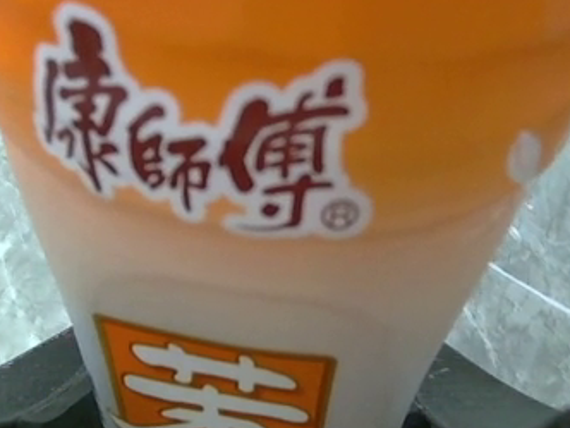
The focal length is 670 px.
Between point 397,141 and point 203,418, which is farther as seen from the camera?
point 203,418

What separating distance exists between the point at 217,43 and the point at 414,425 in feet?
0.160

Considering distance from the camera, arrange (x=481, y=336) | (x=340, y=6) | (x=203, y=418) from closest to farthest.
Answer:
(x=340, y=6) → (x=203, y=418) → (x=481, y=336)

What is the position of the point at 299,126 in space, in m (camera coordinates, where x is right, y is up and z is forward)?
(0.001, 0.006, 0.045)

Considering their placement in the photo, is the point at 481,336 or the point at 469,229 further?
the point at 481,336

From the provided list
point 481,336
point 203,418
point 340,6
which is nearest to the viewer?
point 340,6

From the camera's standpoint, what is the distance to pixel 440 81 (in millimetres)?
44

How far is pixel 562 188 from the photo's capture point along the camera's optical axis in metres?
0.267

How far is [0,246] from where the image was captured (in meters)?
0.242

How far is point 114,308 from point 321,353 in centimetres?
1.9

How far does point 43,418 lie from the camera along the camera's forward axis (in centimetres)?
6.8

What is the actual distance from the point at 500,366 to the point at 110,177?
0.678 ft

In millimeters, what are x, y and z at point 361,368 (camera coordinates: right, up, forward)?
(7, -15, 64)

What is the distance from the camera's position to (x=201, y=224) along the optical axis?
1.99 inches

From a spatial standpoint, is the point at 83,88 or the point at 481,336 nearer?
the point at 83,88

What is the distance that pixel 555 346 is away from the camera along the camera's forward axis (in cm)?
23.3

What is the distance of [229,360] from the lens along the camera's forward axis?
0.205 feet

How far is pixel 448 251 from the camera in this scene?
0.182 ft

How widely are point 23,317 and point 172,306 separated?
190 millimetres

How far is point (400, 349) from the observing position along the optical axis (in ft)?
0.210

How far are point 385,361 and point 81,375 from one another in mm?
42

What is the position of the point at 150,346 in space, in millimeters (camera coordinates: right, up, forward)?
(-13, -12, 64)
